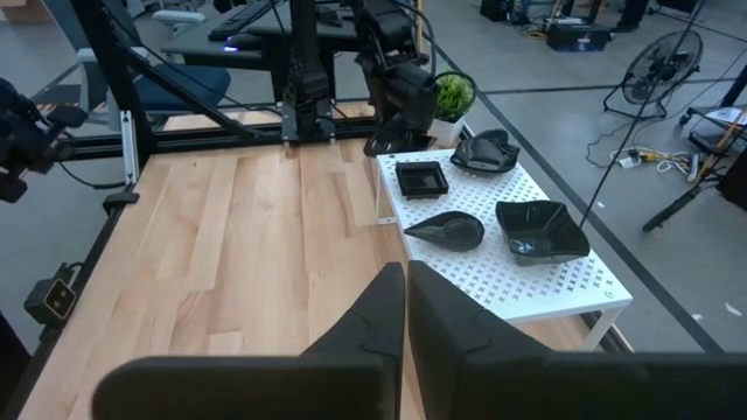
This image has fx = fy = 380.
Do we move right or left to line up with the white perforated stand seen at <543, 292>?
right
How far in the gripper's pointing direction does the white perforated stand seen at <543, 292> lie beyond the fingertips? Answer in inches. Leave out the unit.
10
